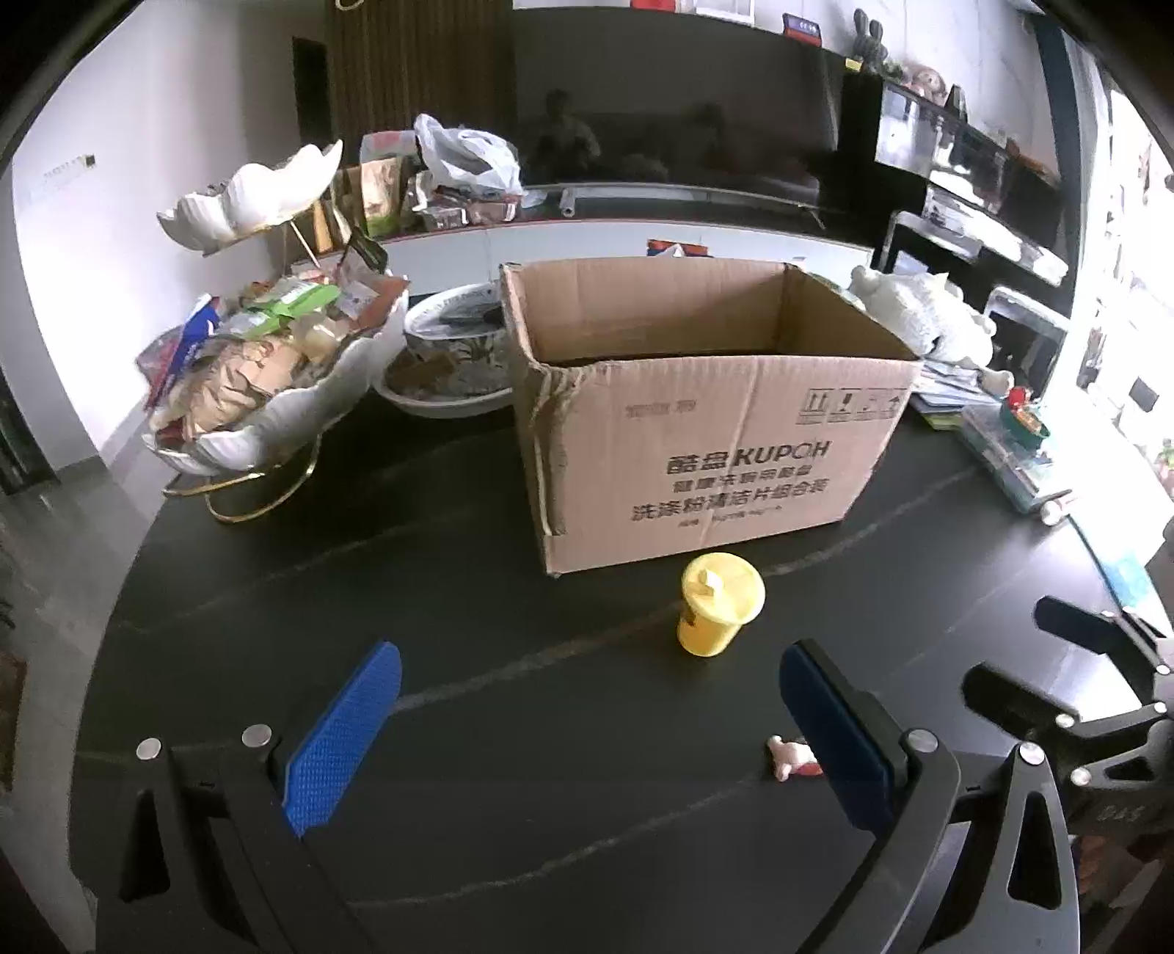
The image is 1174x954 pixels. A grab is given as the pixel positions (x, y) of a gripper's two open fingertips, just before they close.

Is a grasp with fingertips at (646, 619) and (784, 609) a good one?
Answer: Yes

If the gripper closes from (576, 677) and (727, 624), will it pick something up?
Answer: No

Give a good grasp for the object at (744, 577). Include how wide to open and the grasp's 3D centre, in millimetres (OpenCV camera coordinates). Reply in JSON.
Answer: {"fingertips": [[643, 622], [778, 583]], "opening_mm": 82, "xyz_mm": [67, 49, 232]}

